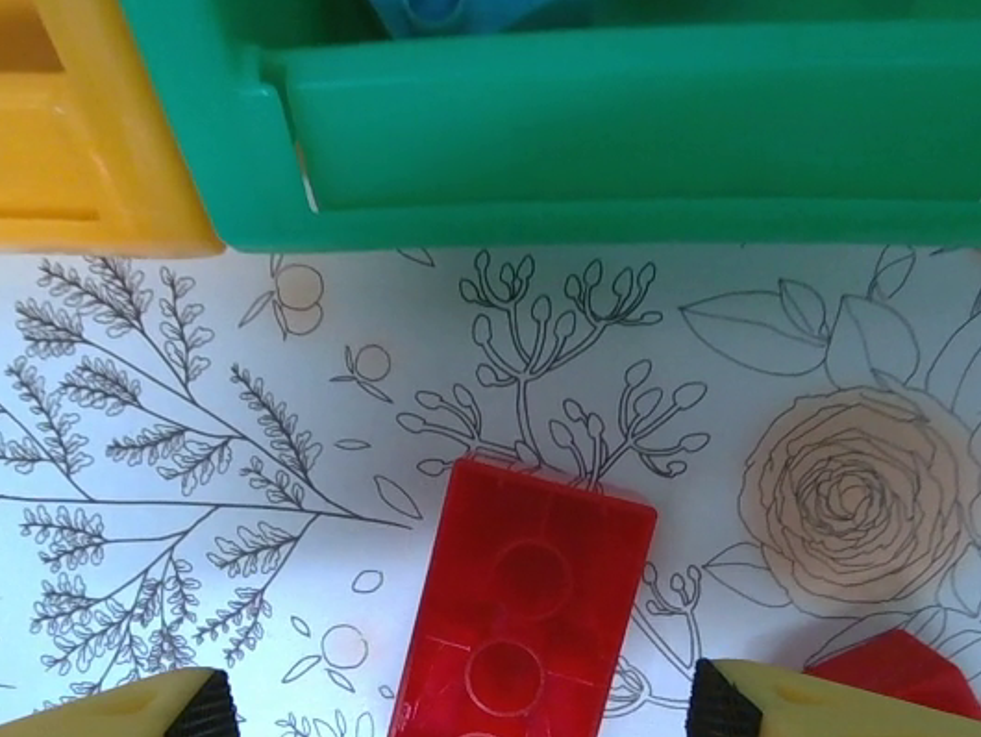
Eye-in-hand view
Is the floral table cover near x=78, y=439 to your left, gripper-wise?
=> Yep
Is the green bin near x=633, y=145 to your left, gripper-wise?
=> Nope
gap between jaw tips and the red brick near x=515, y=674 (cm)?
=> The red brick near x=515, y=674 is 2.3 centimetres away.
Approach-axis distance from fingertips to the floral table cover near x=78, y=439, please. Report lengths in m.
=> About 0.061 metres along the axis.
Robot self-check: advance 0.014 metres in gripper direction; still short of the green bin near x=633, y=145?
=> Yep
